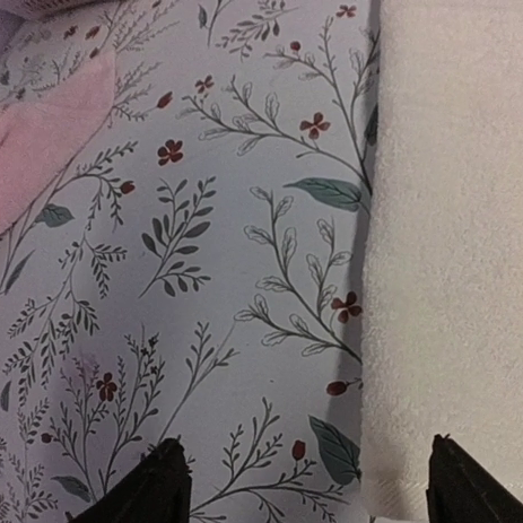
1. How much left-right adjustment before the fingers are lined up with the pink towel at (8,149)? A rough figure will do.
My estimate is 21 cm left.
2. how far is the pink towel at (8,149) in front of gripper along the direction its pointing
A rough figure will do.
16 cm along the approach axis.
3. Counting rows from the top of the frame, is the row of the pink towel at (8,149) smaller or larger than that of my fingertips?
The row number is smaller for the pink towel at (8,149).
